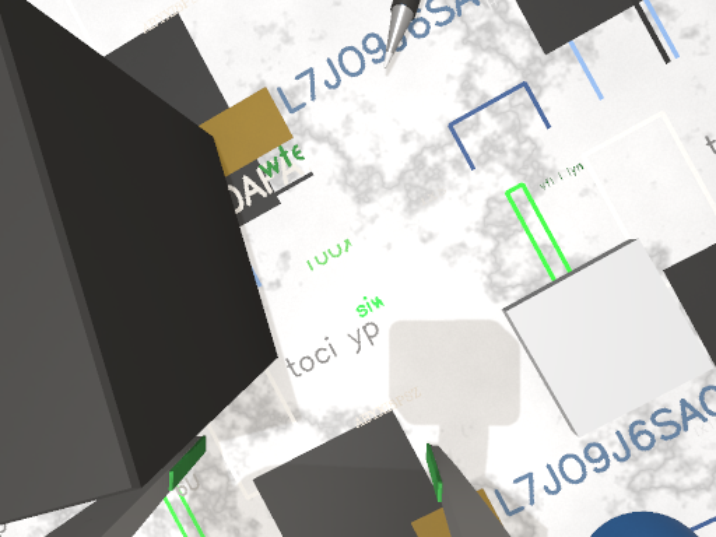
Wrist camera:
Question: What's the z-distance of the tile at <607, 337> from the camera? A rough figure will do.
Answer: 5 inches

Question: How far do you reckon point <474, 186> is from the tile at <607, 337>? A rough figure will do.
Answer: 3 inches

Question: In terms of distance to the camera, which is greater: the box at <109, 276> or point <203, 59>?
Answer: point <203, 59>

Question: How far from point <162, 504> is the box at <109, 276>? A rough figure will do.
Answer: 5 inches

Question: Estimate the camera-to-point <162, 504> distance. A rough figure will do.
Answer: 6 inches

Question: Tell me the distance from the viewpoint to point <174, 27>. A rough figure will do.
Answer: 5 inches

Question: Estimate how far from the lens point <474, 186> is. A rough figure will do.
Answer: 5 inches

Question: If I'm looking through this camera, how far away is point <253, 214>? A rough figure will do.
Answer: 5 inches

